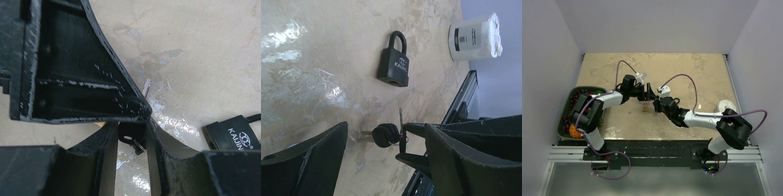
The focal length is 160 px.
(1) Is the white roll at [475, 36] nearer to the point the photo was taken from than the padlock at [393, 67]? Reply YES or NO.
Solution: NO
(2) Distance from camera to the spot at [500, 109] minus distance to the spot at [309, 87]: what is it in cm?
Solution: 55.7 cm
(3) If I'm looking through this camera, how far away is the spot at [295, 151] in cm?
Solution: 7.9 cm
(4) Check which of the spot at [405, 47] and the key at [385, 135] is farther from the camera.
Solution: the spot at [405, 47]
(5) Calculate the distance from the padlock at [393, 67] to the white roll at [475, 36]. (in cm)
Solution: 28.9 cm
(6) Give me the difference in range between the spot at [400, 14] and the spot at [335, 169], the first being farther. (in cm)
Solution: 16.6 cm
